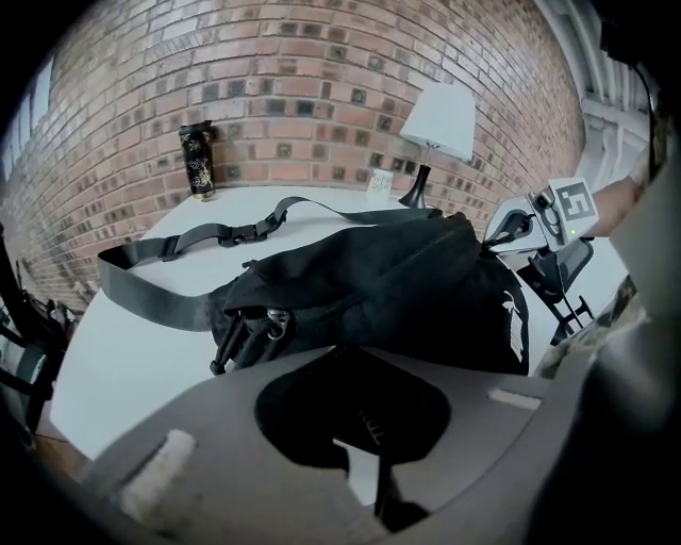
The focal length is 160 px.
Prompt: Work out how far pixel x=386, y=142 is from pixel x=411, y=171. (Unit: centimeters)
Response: 14.8 centimeters

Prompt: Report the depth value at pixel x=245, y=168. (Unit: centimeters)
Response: 38.8 centimeters

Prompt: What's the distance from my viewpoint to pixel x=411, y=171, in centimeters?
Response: 51.3 centimeters

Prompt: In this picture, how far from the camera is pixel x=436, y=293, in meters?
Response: 0.119 meters

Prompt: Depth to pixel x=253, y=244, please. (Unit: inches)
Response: 8.3 inches

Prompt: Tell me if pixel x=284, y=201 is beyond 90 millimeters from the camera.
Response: yes

